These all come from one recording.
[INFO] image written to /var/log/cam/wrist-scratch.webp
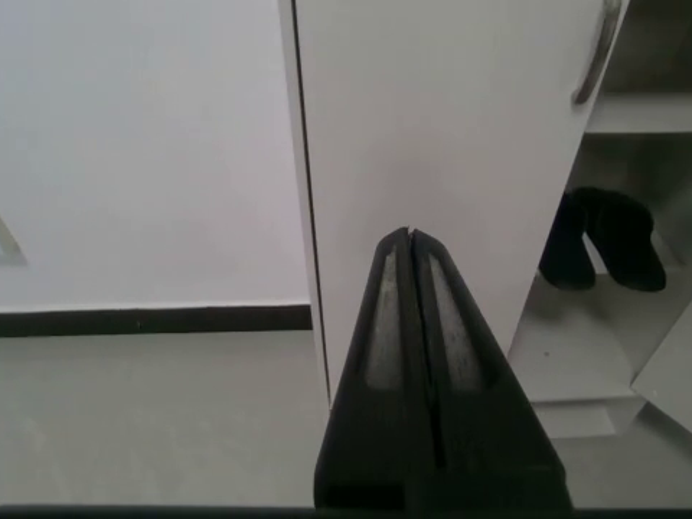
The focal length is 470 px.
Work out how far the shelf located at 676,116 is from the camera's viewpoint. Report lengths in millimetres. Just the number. 537
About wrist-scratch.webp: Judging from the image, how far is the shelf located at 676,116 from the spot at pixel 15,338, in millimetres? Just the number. 1329
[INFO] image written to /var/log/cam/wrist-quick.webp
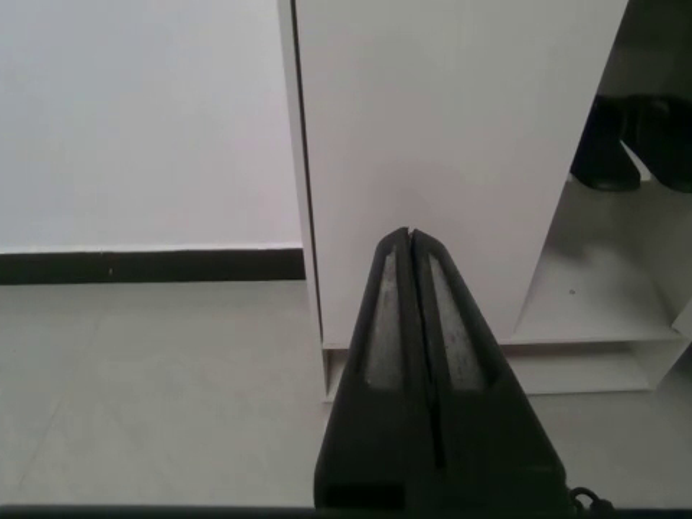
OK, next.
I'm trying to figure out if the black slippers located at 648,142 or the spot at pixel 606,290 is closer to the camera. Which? black slippers located at 648,142
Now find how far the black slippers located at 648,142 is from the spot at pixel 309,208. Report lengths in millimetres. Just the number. 468
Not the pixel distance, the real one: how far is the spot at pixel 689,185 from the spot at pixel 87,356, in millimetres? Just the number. 977
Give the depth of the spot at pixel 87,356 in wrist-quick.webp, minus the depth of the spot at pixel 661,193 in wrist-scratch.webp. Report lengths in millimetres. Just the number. 129
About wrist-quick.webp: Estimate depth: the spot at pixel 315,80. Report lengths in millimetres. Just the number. 410
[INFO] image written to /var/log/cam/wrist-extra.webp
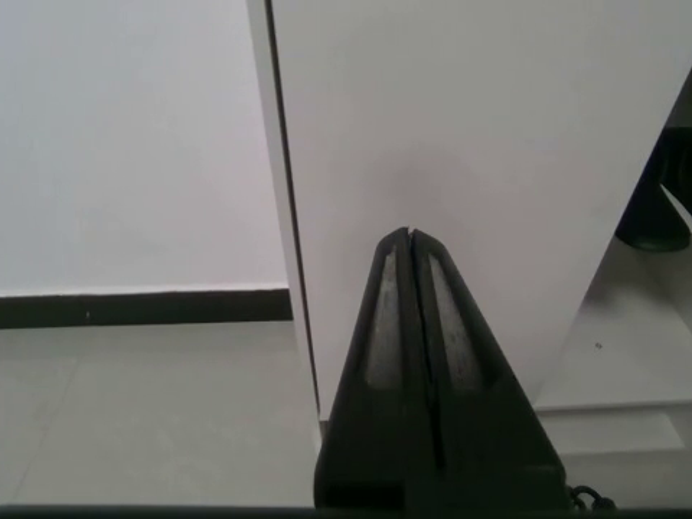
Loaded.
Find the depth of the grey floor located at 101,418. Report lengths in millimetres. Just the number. 772
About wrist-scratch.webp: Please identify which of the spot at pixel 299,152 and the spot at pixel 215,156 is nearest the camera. spot at pixel 299,152
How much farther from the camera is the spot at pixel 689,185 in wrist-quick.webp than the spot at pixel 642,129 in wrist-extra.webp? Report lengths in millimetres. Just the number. 212
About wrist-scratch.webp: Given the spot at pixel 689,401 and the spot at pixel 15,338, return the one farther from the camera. spot at pixel 15,338
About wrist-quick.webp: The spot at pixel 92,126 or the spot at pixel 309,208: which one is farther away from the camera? spot at pixel 92,126
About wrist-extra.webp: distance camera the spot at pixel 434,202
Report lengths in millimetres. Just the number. 362
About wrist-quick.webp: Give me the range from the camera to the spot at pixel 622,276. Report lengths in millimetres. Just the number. 764
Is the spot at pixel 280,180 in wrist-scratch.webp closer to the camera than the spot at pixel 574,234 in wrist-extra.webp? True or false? false
